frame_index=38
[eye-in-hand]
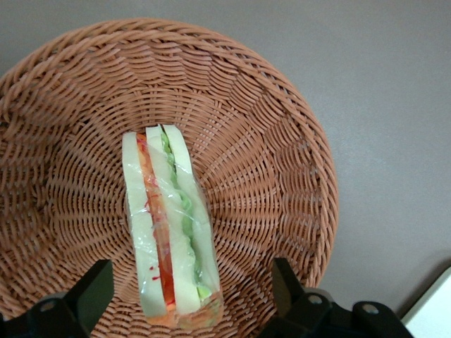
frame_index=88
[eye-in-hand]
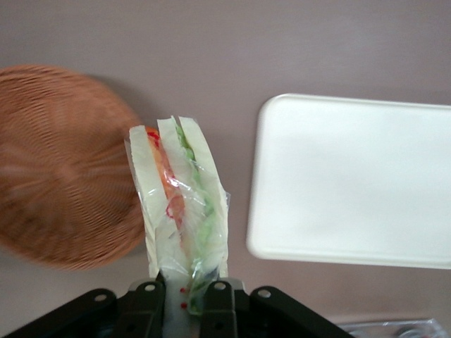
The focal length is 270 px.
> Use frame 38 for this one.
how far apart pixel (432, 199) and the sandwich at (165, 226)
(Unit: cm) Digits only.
27.2
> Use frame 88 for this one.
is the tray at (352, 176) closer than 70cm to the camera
yes
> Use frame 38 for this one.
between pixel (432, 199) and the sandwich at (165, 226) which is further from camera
pixel (432, 199)
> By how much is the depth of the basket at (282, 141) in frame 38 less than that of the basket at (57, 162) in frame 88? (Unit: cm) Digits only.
18.3
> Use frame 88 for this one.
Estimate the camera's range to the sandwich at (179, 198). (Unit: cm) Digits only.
13.5
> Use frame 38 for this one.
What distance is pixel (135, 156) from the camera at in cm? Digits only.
20.9
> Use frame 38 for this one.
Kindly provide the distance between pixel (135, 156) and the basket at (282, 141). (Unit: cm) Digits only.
12.0
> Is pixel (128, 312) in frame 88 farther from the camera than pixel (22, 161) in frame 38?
no
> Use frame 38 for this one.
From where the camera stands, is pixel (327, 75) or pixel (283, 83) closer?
pixel (283, 83)
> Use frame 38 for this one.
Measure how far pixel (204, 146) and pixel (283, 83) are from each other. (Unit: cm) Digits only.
8.9
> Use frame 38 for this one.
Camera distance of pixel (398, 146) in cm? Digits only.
26.9
